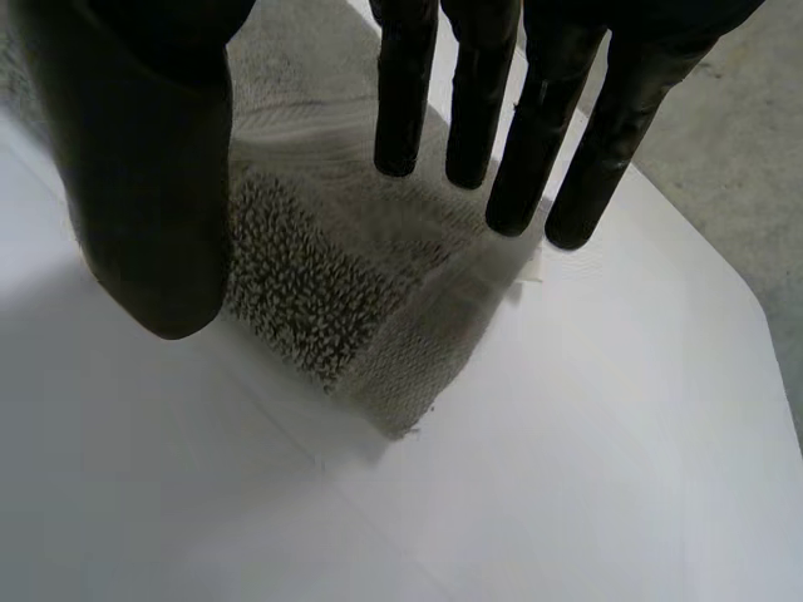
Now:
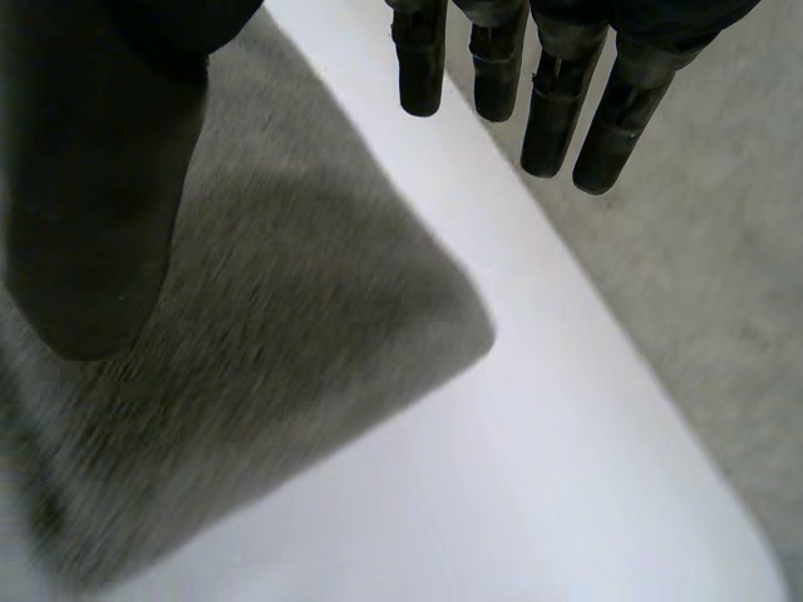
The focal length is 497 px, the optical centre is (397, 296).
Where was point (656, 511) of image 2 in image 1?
[613, 230]
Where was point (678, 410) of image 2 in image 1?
[644, 174]
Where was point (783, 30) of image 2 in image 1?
out of view
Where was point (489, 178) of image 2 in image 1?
out of view
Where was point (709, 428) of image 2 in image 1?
[677, 183]
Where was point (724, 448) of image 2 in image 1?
[695, 200]
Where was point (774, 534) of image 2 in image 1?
[753, 273]
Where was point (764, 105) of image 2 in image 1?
out of view
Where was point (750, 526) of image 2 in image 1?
[729, 269]
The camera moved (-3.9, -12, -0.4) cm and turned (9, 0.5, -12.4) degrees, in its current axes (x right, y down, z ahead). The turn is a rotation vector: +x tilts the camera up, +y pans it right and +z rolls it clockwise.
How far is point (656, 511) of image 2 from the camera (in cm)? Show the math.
Match in image 1: (613, 230)
Lens distortion: small
Corrected for the turn = (613, 230) rotated by (-9, -0.5, 12.4) degrees = (608, 355)
Disparity in y = 355 - 511 = -156 px
Pixels from centre = 355 - 296 = 59 px
Depth = (focal length * move down - pixels from centre * move ahead) / disparity = (497 * (-12) - 59 * (-0.4)) / (-156) = (-5964 - (-23.6)) / (-156) = -5940.4 / (-156) = 38.1 cm
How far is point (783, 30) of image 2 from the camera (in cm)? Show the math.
Match in image 1: out of view, so can't triangulate
Estimated depth: about 45.3 cm
